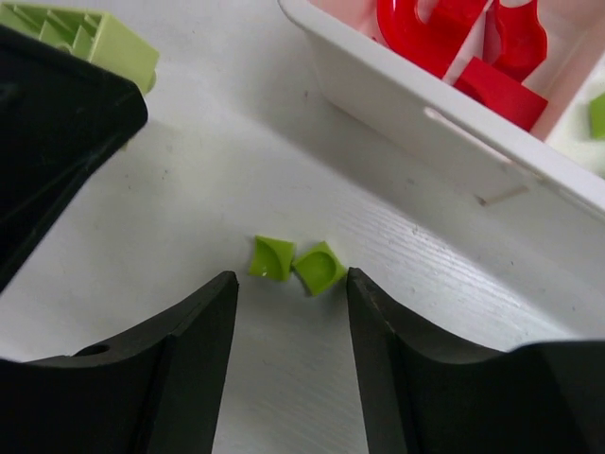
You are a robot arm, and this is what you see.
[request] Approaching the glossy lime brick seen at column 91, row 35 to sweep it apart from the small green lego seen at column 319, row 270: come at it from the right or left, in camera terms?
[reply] Right.
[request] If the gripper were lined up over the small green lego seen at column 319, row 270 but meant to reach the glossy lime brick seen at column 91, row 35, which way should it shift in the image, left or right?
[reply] Left.
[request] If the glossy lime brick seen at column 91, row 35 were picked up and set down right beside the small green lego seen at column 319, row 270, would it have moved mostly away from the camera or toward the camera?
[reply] Away from the camera.
